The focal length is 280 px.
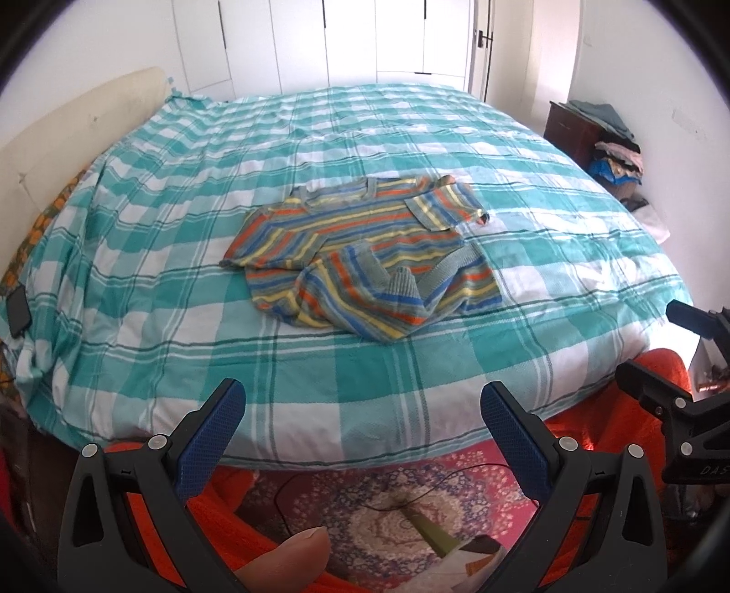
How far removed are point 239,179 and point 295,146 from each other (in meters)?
0.23

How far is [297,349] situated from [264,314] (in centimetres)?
8.0

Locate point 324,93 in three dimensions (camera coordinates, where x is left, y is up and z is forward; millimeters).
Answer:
(199, 1115, 1201)

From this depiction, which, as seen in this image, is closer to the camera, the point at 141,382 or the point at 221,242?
the point at 141,382

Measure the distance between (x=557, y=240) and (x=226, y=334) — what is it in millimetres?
630

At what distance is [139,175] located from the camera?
608 mm

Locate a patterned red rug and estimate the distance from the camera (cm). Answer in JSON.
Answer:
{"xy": [389, 516], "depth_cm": 56.5}

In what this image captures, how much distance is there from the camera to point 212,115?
112.7cm

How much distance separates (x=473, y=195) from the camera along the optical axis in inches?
21.55

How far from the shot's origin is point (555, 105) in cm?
130.3

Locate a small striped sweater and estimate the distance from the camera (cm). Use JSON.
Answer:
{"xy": [365, 256], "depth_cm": 44.5}

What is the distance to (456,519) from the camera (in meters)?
0.54

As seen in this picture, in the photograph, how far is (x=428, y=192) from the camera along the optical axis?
0.55m

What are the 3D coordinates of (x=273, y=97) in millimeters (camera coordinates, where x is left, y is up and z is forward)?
(512, 1184, 1263)

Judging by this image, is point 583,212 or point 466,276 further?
point 583,212

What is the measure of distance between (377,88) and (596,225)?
129.7 centimetres

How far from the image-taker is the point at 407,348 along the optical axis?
0.34 metres

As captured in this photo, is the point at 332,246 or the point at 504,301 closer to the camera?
the point at 504,301

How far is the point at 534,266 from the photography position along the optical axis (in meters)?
0.42
